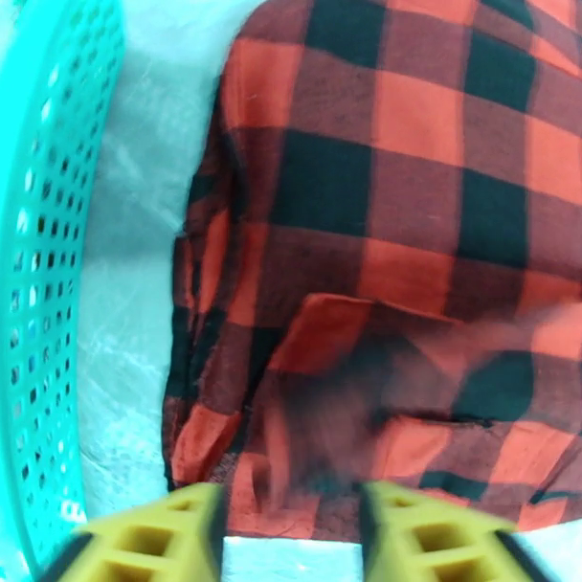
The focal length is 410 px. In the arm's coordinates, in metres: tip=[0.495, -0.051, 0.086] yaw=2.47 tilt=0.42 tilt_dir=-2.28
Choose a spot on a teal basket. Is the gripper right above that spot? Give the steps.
Teal basket: at (34, 162)
Going straight down, the gripper lands at: (296, 409)
Error right in the picture ~ -0.072 m
Error up in the picture ~ 0.084 m
Picture right, in the arm's axes = (cos(yaw), sin(yaw)) = (cos(2.47), sin(2.47)) = (-0.783, 0.622)
Picture up, in the arm's axes = (-sin(yaw), cos(yaw)) = (-0.622, -0.783)
Move = error right * picture right + error up * picture up = -0.072 * (-0.783, 0.622) + 0.084 * (-0.622, -0.783) = (0.004, -0.111) m
Target = tip + move = (0.495, -0.051) + (0.004, -0.111) = (0.499, -0.162) m
Length of the move = sqrt(0.004**2 + (-0.111)**2) = 0.111 m
Lined up (within 0.02 m)? 0.111 >= 0.02, so no
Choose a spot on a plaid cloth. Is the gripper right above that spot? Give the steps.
Plaid cloth: at (430, 267)
Going straight down, the gripper lands at: (296, 409)
Error right in the picture ~ 0.055 m
Error up in the picture ~ 0.058 m
Picture right, in the arm's axes = (cos(yaw), sin(yaw)) = (cos(2.47), sin(2.47)) = (-0.783, 0.622)
Picture up, in the arm's axes = (-sin(yaw), cos(yaw)) = (-0.622, -0.783)
Move = error right * picture right + error up * picture up = 0.055 * (-0.783, 0.622) + 0.058 * (-0.622, -0.783) = (-0.079, -0.011) m
Target = tip + move = (0.495, -0.051) + (-0.079, -0.011) = (0.416, -0.062) m
Length of the move = sqrt((-0.079)**2 + (-0.011)**2) = 0.080 m
Lined up (within 0.02 m)? 0.080 >= 0.02, so no
